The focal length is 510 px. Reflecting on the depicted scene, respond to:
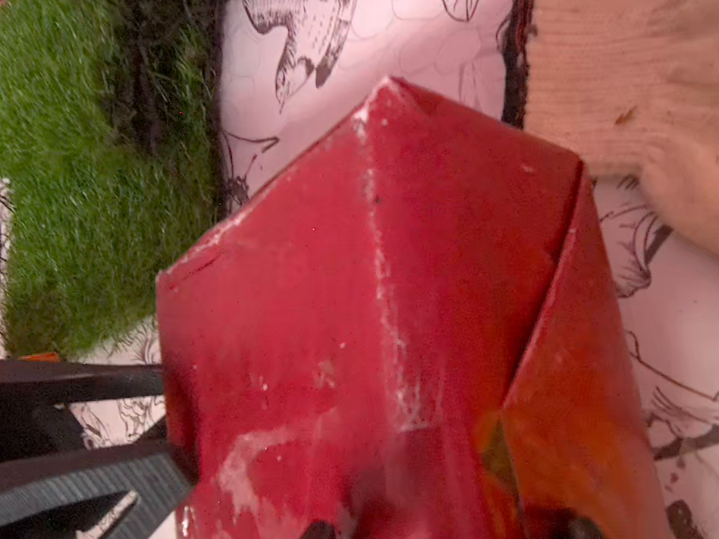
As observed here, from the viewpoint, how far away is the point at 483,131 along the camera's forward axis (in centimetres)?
9.8

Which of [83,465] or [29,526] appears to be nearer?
[83,465]

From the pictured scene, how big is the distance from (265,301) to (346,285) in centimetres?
3.6

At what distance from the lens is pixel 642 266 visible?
0.473 ft

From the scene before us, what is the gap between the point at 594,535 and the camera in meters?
0.082

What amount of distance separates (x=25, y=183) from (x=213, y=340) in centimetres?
41.1

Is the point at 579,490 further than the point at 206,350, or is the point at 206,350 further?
the point at 206,350

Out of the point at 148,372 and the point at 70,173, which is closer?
the point at 148,372

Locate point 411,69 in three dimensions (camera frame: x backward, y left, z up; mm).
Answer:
(-211, -23, 78)

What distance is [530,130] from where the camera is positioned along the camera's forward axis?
0.512 feet

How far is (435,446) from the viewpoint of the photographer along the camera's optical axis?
0.081 metres

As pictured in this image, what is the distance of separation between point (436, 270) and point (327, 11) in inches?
7.85

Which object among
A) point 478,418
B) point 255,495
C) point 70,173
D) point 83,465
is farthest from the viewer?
point 70,173

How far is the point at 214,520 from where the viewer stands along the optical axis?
0.496 ft

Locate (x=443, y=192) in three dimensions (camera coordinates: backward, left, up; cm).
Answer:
(-9.1, -1.6, 1.3)

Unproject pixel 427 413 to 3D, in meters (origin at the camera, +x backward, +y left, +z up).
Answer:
(-0.083, -0.012, -0.022)

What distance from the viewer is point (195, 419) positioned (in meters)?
0.164

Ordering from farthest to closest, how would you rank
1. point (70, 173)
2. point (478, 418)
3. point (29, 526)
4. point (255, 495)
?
point (70, 173)
point (29, 526)
point (255, 495)
point (478, 418)

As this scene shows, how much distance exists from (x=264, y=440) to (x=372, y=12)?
17.7 centimetres

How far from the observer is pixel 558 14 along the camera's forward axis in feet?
0.504

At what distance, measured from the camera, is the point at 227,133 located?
11.83 inches

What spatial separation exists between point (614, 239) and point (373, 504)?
10.8 cm

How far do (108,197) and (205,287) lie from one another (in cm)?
25.4
